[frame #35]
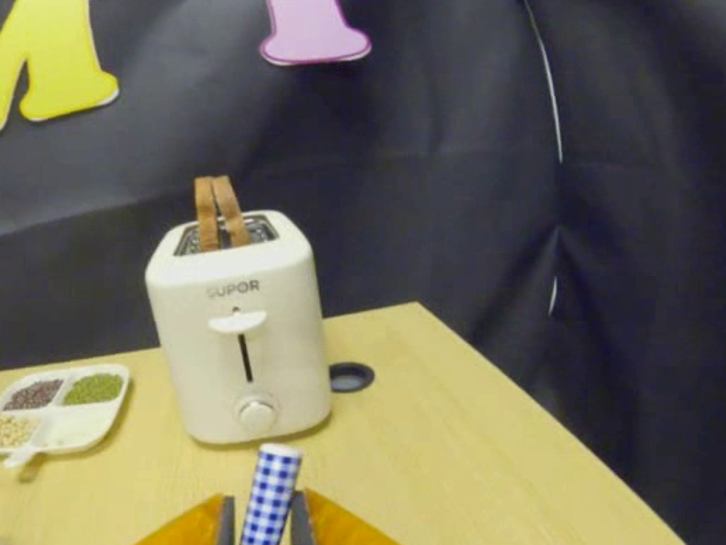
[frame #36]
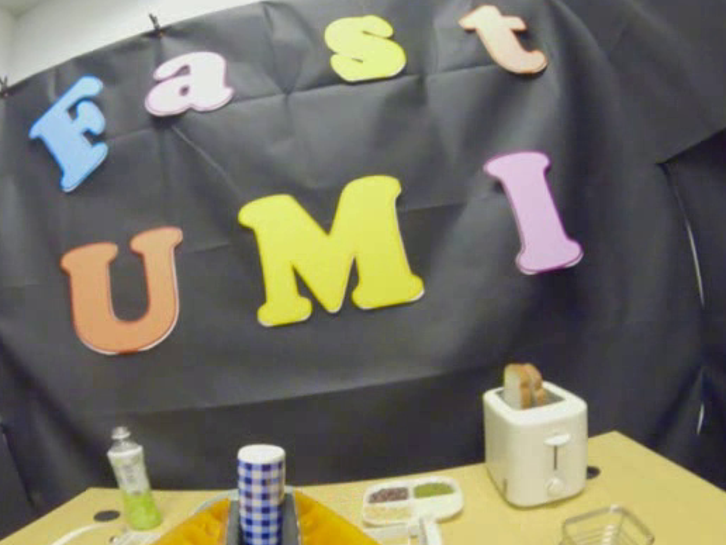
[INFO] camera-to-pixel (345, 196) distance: 38.7 inches
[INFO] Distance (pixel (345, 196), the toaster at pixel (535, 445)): 26.9 inches
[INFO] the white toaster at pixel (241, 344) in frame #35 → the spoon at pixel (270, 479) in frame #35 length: 8.1 inches
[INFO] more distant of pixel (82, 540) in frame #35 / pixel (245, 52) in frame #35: pixel (245, 52) in frame #35
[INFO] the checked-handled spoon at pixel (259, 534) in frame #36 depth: 4.2 inches
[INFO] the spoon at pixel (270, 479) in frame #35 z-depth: 3.9 inches
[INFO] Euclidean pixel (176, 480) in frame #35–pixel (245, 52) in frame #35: 24.0 inches
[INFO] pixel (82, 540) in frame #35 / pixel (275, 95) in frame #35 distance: 24.8 inches
